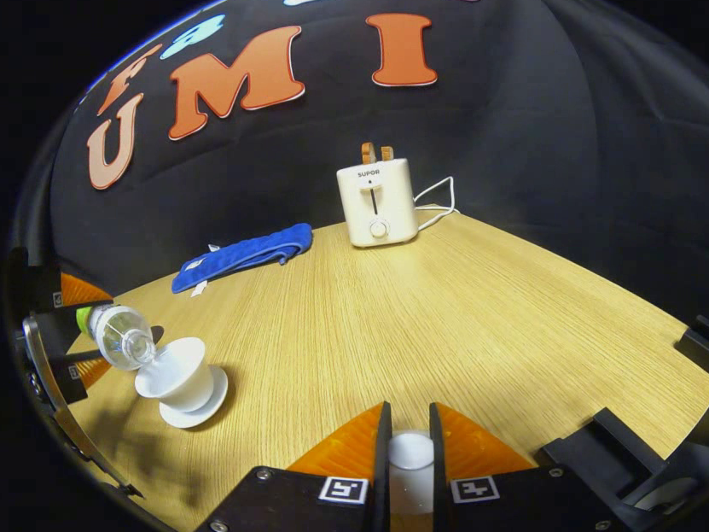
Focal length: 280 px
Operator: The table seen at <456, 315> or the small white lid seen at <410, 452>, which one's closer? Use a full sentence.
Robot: The small white lid seen at <410, 452> and the table seen at <456, 315> differ in depth, and the closer of them is the small white lid.
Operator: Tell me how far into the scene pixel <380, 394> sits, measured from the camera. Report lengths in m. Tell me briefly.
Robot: From the lens, pixel <380, 394> is about 0.182 metres away.
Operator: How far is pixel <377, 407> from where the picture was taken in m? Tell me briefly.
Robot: The distance from the camera to pixel <377, 407> is 0.131 metres.
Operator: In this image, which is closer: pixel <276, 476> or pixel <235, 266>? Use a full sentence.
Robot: Looking at pixel <276, 476> and pixel <235, 266>, what sits nearer the lens is pixel <276, 476>.
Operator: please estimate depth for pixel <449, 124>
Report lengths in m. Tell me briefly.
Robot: Looking through the camera, pixel <449, 124> is about 0.636 metres away.
